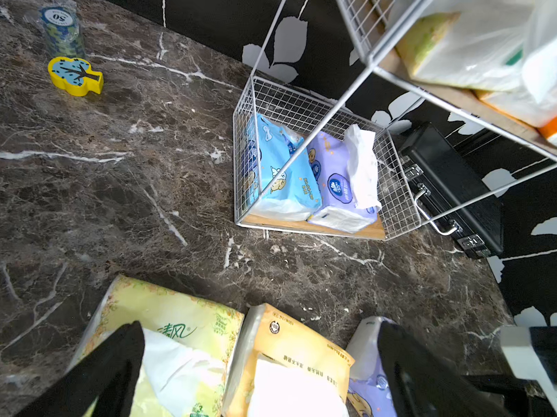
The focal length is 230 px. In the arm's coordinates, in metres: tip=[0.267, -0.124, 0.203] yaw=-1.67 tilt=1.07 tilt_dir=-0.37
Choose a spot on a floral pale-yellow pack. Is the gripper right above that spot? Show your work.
Floral pale-yellow pack: at (198, 322)
Going straight down, the gripper lands at: (195, 344)
Gap right in the picture ≈ 0.000 m
Gap up in the picture ≈ 0.016 m
Picture right, in the arm's axes = (cos(yaw), sin(yaw)) = (cos(-1.67), sin(-1.67)) = (-0.099, -0.995)
Picture up, in the arm's axes = (-sin(yaw), cos(yaw)) = (0.995, -0.099)
Move = gap right × picture right + gap up × picture up = 0.000 × (-0.099, -0.995) + 0.016 × (0.995, -0.099) = (0.016, -0.002) m
New position = tip + move = (0.267, -0.124) + (0.016, -0.002) = (0.283, -0.126) m
Length of the move = √(0.016² + (-0.002)²) = 0.016 m
Lined up (within 0.02 m)? 0.016 < 0.02, so yes
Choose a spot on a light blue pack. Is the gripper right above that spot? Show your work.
Light blue pack: at (293, 200)
Going straight down, the gripper lands at: (195, 344)
Gap right in the picture ≈ 0.098 m
Gap up in the picture ≈ 0.150 m
Picture right, in the arm's axes = (cos(yaw), sin(yaw)) = (cos(-1.67), sin(-1.67)) = (-0.099, -0.995)
Picture up, in the arm's axes = (-sin(yaw), cos(yaw)) = (0.995, -0.099)
Move = gap right × picture right + gap up × picture up = 0.098 × (-0.099, -0.995) + 0.150 × (0.995, -0.099) = (0.140, -0.112) m
New position = tip + move = (0.267, -0.124) + (0.140, -0.112) = (0.407, -0.236) m
Length of the move = √(0.140² + (-0.112)²) = 0.179 m
Lined up (within 0.02 m)? 0.179 ≥ 0.02, so no
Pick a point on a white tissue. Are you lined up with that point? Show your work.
White tissue: at (362, 162)
Going straight down, the gripper lands at: (195, 344)
Gap right in the picture ≈ 0.203 m
Gap up in the picture ≈ 0.221 m
Picture right, in the arm's axes = (cos(yaw), sin(yaw)) = (cos(-1.67), sin(-1.67)) = (-0.099, -0.995)
Picture up, in the arm's axes = (-sin(yaw), cos(yaw)) = (0.995, -0.099)
Move = gap right × picture right + gap up × picture up = 0.203 × (-0.099, -0.995) + 0.221 × (0.995, -0.099) = (0.200, -0.224) m
New position = tip + move = (0.267, -0.124) + (0.200, -0.224) = (0.467, -0.348) m
Length of the move = √(0.200² + (-0.224)²) = 0.300 m
Lined up (within 0.02 m)? 0.300 ≥ 0.02, so no
